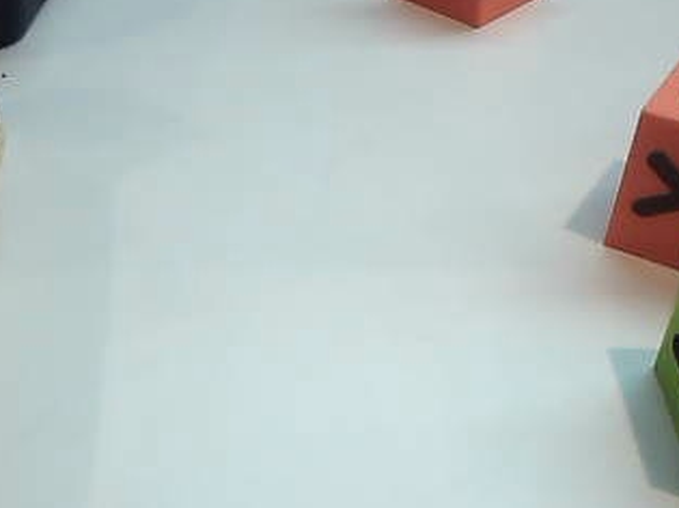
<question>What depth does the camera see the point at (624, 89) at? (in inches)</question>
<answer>16.4 inches</answer>
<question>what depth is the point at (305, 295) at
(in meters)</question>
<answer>0.306 meters</answer>
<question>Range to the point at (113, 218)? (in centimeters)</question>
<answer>33.6 centimeters</answer>
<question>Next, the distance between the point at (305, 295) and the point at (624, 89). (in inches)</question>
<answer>7.4 inches</answer>
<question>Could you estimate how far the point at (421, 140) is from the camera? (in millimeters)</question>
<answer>381 millimeters</answer>
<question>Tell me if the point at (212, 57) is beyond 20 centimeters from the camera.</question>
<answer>yep</answer>
